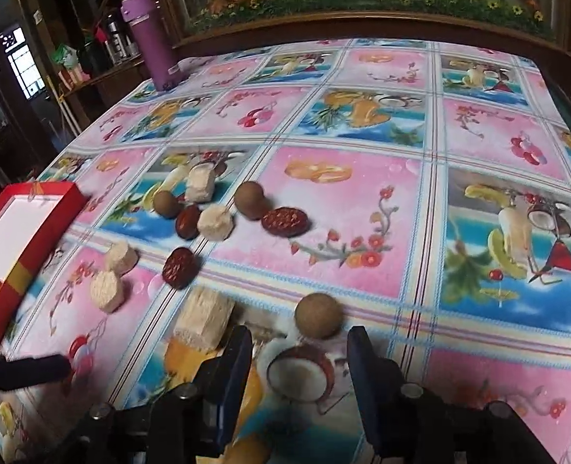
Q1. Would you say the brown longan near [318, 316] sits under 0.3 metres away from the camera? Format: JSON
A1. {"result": true}

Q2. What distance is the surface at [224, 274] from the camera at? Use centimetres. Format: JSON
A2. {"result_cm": 18.5}

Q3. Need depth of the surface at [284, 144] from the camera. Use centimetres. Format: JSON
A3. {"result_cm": 27.1}

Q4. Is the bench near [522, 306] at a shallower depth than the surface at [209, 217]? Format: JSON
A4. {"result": true}

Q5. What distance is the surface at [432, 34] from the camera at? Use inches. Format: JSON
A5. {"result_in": 34.5}

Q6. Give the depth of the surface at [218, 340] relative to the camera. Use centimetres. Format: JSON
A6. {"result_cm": 14.4}

